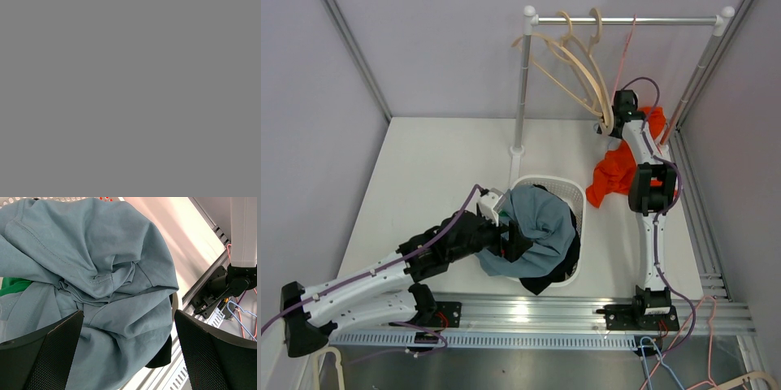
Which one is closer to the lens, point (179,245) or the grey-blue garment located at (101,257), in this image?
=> The grey-blue garment located at (101,257) sits closer.
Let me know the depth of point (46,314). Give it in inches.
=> Around 7.2 in.
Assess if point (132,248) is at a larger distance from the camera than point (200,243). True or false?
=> False.
